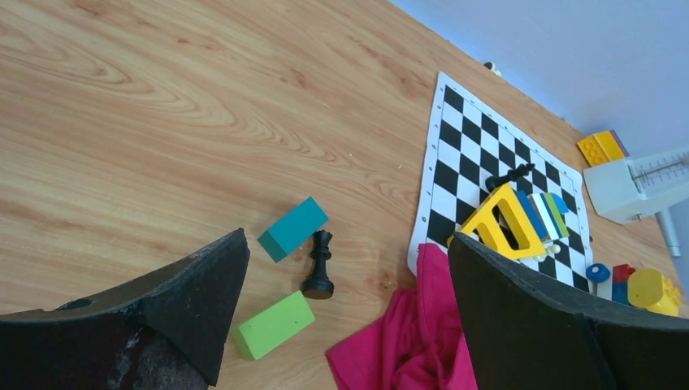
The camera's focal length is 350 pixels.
Is it the surface at [137, 255] or the surface at [485, 158] that's closer to the camera?
Options: the surface at [485, 158] | the surface at [137, 255]
the surface at [137, 255]
So how far is the surface at [578, 153] from the surface at [308, 122]?
Options: 27 centimetres | 57 centimetres
57 centimetres
Next: the surface at [2, 207] or the surface at [578, 153], which is closer to the camera?
Options: the surface at [578, 153] | the surface at [2, 207]
the surface at [2, 207]
I'm checking: the surface at [308, 122] further than 45 centimetres from the camera?
Options: Yes | No
No
How far back from the lens is the surface at [145, 229]?
Options: 6 centimetres | 24 centimetres | 3 centimetres | 12 centimetres
24 centimetres
What's the camera depth reading for the surface at [83, 251]?
Options: 10 centimetres | 22 centimetres
22 centimetres
Determine the distance from the surface at [485, 158] to the surface at [83, 251].
Options: 46 centimetres | 31 centimetres
46 centimetres
Please give distance of the surface at [2, 207] from the surface at [145, 229].
Options: 7 centimetres | 5 centimetres | 12 centimetres
7 centimetres
